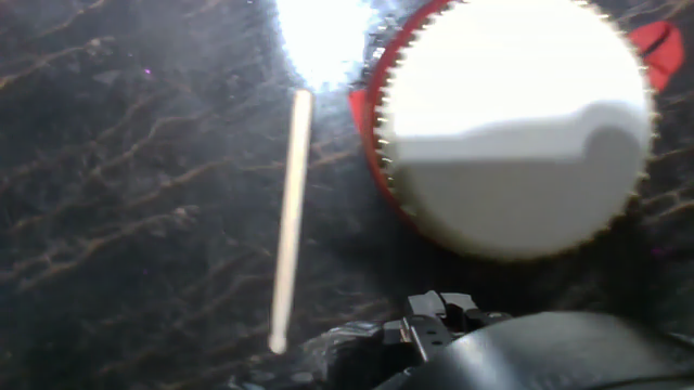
Prompt: I'd like to know the distance between the point at [23, 177] and the point at [361, 264]. Report lengths in inches. No need to be exact.
Response: 12 inches

Prompt: please estimate depth for the point at [670, 72]
Report lengths in inches. No need to be exact.
Response: 15 inches

Prompt: Say the depth of the point at [678, 191]. Report lengths in inches. No need to be exact.
Response: 16 inches

Prompt: Where along the depth axis is the point at [75, 233], counting from the camera (inches)? No need to be exact.
Response: 17 inches

Prompt: Using depth, how far is the point at [670, 72] from the point at [75, 233] (inches)? No need to be exact.
Response: 20 inches

Prompt: how far the point at [66, 369] from the point at [247, 339]
Report lengths in inches. No need to be exact.
Response: 7 inches

